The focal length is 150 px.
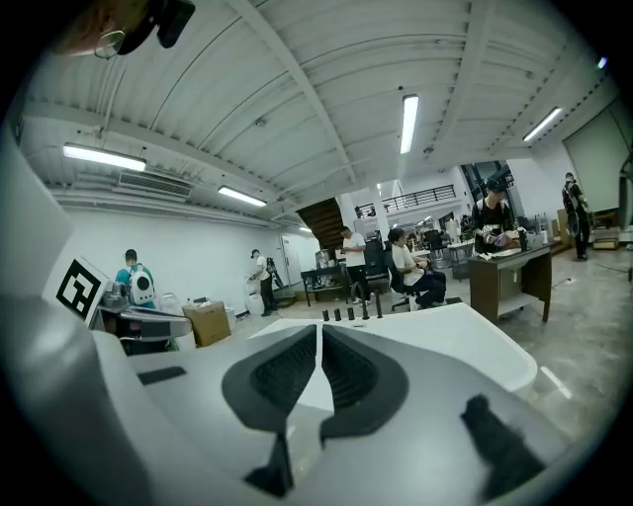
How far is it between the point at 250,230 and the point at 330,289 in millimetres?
3081

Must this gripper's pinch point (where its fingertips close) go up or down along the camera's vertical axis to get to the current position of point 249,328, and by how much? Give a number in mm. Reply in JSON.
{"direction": "down", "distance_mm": 1510}

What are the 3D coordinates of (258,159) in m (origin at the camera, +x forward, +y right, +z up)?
(2.235, -1.049, 1.609)

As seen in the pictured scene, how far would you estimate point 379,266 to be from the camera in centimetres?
368.9

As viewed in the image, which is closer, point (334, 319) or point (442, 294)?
point (334, 319)

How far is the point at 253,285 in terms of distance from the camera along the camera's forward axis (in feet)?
13.007

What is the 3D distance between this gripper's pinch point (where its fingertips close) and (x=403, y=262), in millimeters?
1990

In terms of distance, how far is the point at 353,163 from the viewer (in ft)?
8.324

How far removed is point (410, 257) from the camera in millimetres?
1786

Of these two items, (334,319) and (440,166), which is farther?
(440,166)

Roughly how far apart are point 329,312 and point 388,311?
116.8 cm

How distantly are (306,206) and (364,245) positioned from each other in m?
2.205

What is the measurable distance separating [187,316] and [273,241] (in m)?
3.735

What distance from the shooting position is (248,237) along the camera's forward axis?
438.1cm

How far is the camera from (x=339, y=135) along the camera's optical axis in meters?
2.044

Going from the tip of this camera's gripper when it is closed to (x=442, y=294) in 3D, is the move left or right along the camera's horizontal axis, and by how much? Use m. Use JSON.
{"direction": "right", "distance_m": 1.688}

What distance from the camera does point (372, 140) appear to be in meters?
2.226

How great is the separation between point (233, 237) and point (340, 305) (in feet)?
11.123

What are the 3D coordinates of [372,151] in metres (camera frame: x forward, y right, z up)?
(2.546, 1.055, 2.006)

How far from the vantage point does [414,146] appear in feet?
7.843

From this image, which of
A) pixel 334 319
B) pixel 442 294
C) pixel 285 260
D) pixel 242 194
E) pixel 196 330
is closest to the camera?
pixel 334 319

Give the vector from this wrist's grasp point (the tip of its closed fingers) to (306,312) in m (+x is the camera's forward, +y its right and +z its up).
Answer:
(3.099, -0.289, -1.308)

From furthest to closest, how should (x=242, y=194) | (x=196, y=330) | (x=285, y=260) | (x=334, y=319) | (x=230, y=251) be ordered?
(x=285, y=260) → (x=230, y=251) → (x=242, y=194) → (x=196, y=330) → (x=334, y=319)

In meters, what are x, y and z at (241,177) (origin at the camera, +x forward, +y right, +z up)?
(2.377, -1.413, 1.371)

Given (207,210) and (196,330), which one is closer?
(196,330)

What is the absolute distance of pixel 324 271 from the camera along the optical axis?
3.458 m

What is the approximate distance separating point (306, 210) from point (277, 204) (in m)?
0.968
